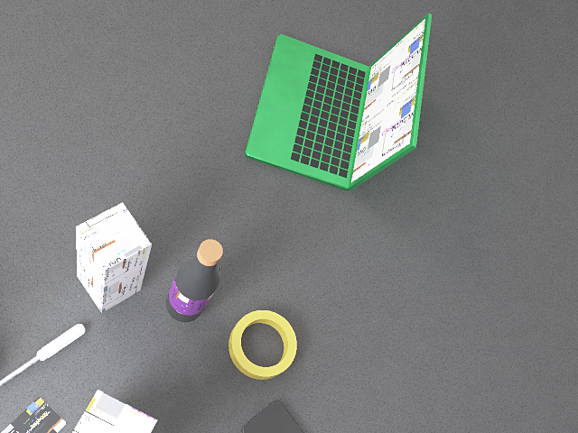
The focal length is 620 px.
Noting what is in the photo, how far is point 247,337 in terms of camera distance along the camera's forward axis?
98.8 cm

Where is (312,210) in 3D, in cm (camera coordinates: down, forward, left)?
(-1.1, 112.2, -4.3)

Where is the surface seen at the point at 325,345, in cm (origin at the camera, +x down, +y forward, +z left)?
(21.1, 102.1, -6.0)

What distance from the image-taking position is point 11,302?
2.981 feet

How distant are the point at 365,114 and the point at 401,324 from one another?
0.41m

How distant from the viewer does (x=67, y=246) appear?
0.97 m

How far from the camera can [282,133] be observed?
3.802 feet

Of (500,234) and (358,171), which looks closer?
(358,171)

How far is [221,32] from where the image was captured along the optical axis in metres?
1.23

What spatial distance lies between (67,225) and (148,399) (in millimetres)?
299

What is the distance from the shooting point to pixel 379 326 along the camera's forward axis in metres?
1.06

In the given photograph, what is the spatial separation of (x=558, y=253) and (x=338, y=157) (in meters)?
0.49

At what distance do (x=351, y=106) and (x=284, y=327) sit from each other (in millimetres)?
482

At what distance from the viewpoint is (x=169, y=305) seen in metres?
0.95

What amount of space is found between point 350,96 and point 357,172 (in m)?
0.19

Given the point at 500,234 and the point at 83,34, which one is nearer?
the point at 83,34

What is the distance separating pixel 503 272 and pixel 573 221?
0.23 meters

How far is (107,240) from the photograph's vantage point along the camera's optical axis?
78.8 cm

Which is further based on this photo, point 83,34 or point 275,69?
point 275,69

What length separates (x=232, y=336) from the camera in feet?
3.14

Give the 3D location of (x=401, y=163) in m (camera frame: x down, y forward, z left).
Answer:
(-0.104, 1.225, -0.222)
